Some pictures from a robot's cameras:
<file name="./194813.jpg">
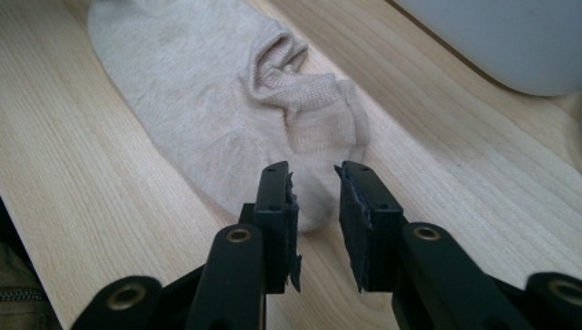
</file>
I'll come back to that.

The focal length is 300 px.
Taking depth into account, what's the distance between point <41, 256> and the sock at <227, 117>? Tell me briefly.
Around 11.1cm.
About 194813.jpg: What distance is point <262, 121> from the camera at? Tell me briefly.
It's roughly 14.3cm from the lens.
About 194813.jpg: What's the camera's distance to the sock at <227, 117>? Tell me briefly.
Around 15.0cm.
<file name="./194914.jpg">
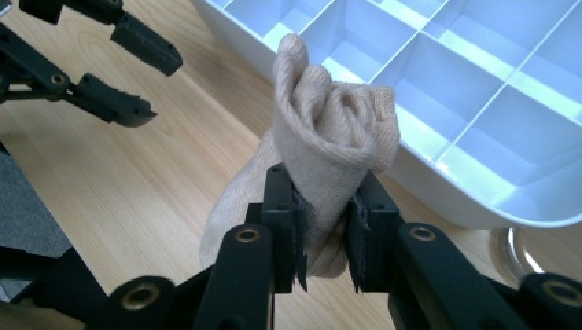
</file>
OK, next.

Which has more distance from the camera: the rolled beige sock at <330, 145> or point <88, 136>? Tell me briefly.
Point <88, 136>.
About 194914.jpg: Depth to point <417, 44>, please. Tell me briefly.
Looks like 20.2cm.
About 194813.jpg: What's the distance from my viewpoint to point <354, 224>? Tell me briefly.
Somewhere near 8.1cm.
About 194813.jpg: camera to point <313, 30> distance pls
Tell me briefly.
Maybe 15.9cm.
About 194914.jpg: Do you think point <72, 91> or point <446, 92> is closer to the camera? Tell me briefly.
Closer: point <72, 91>
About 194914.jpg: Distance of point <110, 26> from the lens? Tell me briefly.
31.5cm.
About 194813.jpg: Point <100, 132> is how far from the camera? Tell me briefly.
Roughly 15.6cm from the viewpoint.
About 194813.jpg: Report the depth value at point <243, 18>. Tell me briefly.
Depth: 16.6cm.
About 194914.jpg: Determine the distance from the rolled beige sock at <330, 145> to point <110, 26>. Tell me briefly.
approx 34.5cm
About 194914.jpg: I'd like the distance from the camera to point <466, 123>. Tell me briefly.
About 22.4cm.
